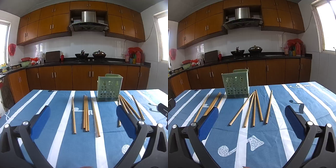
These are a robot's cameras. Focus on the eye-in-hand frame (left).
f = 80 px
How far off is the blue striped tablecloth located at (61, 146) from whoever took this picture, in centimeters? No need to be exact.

About 17 cm from the camera.

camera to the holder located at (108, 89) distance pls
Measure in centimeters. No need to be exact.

Close to 40 cm.

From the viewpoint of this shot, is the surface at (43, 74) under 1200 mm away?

No

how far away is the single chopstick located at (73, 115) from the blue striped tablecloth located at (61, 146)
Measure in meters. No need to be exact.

Looks like 0.15 m.

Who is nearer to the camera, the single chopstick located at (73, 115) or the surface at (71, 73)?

The single chopstick located at (73, 115), by the look of it.

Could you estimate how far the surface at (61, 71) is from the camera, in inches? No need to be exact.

It's about 59 in away.

